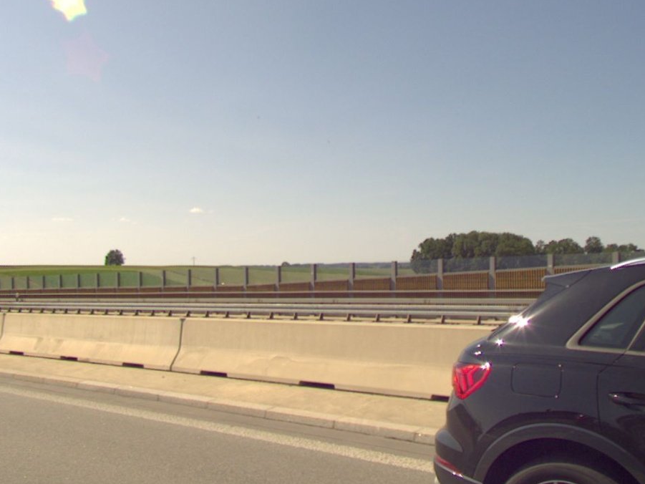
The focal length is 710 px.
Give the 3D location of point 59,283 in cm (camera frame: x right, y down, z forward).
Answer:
(-1546, 236, 4173)

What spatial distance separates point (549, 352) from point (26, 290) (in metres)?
45.1

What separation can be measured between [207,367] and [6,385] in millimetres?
3571

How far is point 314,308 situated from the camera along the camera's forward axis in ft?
87.7

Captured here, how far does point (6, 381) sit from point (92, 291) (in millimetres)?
28457

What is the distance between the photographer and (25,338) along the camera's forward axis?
14177 millimetres

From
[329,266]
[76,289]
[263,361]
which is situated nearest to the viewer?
[329,266]

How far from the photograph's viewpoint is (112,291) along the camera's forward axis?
38117mm

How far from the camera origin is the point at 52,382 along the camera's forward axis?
36.1 ft

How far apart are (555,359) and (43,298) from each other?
1696 inches

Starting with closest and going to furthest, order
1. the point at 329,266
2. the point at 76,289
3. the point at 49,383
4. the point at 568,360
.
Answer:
1. the point at 568,360
2. the point at 329,266
3. the point at 49,383
4. the point at 76,289

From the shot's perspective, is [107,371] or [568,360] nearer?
[568,360]

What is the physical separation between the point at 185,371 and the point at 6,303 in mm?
37137

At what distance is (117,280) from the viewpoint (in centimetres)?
3787

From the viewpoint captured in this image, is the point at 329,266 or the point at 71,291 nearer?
the point at 329,266

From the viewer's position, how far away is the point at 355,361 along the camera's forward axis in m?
3.71

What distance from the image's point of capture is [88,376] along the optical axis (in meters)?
11.0

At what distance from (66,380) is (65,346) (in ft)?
7.47

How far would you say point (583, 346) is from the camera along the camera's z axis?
152 inches

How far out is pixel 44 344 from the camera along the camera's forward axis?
1366cm

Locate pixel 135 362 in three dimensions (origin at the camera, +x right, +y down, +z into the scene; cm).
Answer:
(-303, 190, 1146)

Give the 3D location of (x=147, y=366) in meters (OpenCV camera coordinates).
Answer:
(-2.80, 1.93, 11.32)

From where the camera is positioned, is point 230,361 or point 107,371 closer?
point 230,361
